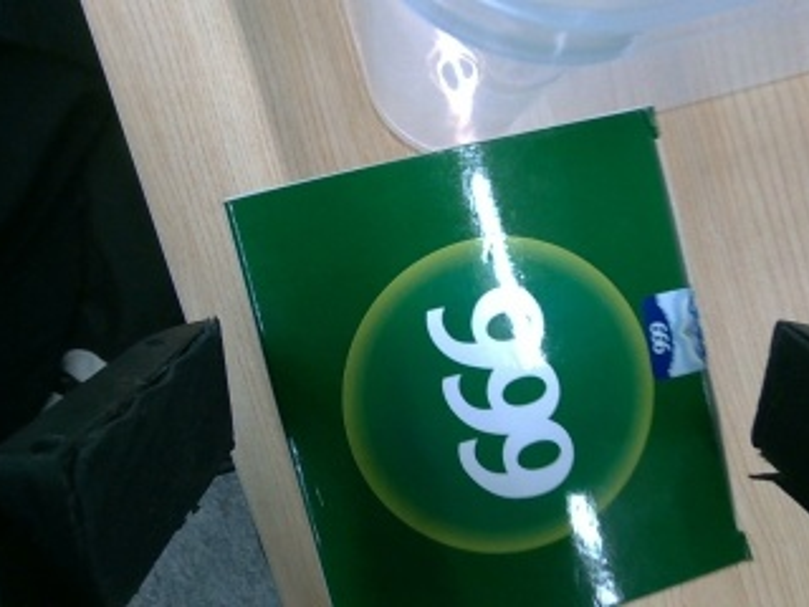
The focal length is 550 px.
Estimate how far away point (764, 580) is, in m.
0.190
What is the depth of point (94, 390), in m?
0.067
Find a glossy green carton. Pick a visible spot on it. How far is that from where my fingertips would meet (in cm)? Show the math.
Where the fingertips would meet: pixel (485, 335), depth ≈ 11.2 cm
Glossy green carton: pixel (474, 309), depth ≈ 9.3 cm
Forward = object depth − fingertip depth = 9.3 − 11.2 = -1.9 cm
Right of the fingertips ≈ -0.3 cm
Down from the fingertips ≈ -0.5 cm
Distance = √(forward² + right² + down²) = √((-1.9)² + (-0.3)² + (-0.5)²) = 2.0 cm
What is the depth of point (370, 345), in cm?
9.2
